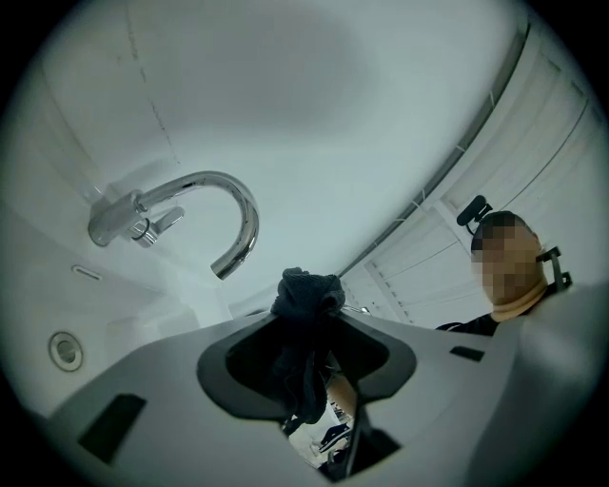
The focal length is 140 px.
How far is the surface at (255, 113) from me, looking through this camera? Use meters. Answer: 0.18 m.
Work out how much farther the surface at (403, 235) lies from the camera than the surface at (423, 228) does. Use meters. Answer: 0.34 m.
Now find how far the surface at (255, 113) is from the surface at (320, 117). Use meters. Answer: 0.14 m.
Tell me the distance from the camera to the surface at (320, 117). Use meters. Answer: 0.24 m.
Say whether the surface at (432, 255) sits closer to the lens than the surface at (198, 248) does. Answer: Nope.
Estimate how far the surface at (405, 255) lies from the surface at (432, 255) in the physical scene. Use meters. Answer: 0.46 m.
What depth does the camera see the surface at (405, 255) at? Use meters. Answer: 2.06 m.
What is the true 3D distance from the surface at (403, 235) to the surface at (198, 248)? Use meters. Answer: 2.45 m.
